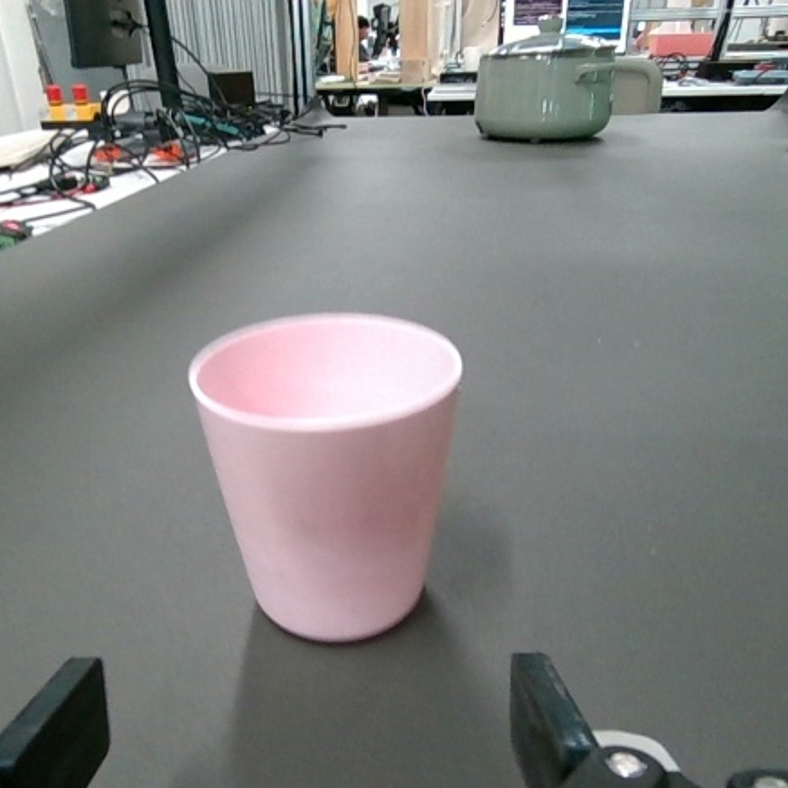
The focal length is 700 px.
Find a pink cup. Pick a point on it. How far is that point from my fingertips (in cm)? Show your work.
Where the fingertips would meet: pixel (313, 704), depth ~ 16.4 cm
Pink cup: pixel (354, 509), depth ~ 18.1 cm
Forward = object depth - fingertip depth = 18.1 - 16.4 = 1.7 cm
Right of the fingertips ~ 1.0 cm
Down from the fingertips ~ -4.4 cm
Total distance = sqrt(forward**2 + right**2 + down**2) = sqrt(1.7**2 + 1.0**2 + (-4.4)**2) = 4.8 cm
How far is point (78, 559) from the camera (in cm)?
25.4
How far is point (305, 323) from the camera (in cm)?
22.7
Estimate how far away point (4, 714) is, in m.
0.19
